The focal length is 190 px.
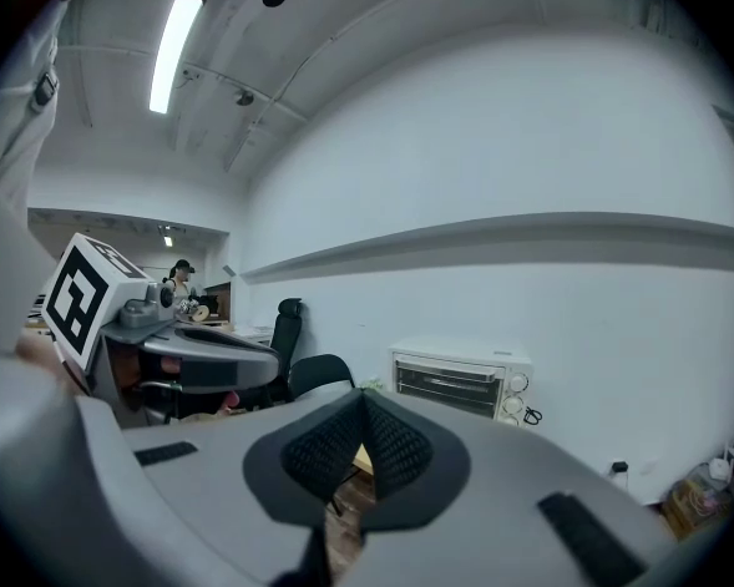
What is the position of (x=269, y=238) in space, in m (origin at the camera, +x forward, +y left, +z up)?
(1.873, 1.052, 0.599)

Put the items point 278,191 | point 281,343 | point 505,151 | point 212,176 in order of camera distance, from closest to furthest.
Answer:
1. point 505,151
2. point 281,343
3. point 278,191
4. point 212,176

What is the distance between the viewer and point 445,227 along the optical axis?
0.803 metres

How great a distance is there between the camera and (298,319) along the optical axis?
1452mm

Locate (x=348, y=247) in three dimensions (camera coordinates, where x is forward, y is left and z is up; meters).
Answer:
(1.191, 0.120, 0.297)

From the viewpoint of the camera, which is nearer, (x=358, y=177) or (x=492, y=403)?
(x=492, y=403)

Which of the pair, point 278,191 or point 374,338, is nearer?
point 374,338

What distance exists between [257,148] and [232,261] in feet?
5.662

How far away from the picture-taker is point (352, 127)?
3.916ft

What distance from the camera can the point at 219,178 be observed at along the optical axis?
2.287 m

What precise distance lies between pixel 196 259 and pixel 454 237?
574.6 cm

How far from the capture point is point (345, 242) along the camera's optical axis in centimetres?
113.3

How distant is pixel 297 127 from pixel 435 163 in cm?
213.0

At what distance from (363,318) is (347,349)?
0.269m

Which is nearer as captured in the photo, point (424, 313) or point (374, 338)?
point (424, 313)

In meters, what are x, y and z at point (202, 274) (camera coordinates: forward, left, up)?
(4.044, 4.345, 0.516)

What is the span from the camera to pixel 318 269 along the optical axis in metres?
1.527

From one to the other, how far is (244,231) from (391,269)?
8.641 ft

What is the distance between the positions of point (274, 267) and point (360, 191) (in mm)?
1289

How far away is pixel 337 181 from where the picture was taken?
1237mm

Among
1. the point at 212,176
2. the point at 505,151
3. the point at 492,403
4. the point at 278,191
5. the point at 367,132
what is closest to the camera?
the point at 492,403

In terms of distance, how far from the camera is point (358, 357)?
122.5cm

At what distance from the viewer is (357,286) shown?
1.262 meters
